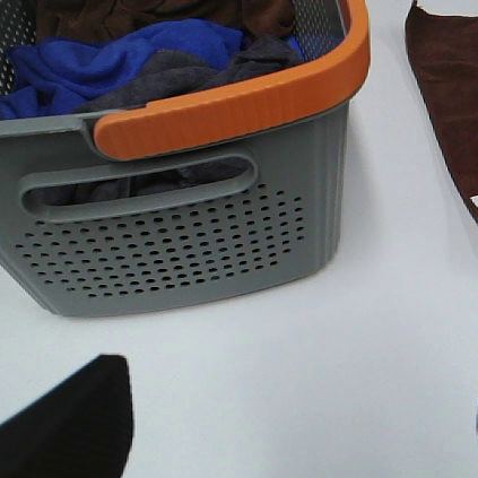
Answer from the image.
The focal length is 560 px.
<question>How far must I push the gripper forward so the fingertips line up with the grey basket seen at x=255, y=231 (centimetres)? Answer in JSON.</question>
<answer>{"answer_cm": 22.9}</answer>
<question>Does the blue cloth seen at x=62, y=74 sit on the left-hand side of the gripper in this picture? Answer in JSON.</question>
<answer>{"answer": true}</answer>
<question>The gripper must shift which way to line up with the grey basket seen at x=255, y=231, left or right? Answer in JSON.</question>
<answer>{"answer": "left"}</answer>
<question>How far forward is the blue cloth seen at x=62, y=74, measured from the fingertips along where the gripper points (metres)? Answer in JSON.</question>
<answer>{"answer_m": 0.355}</answer>
